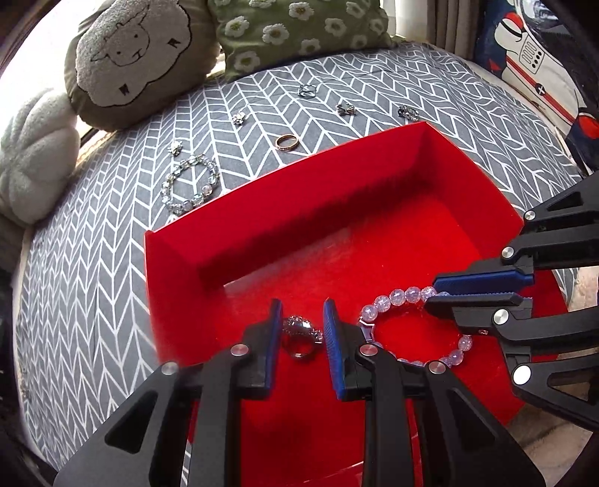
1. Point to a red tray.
x=210, y=244
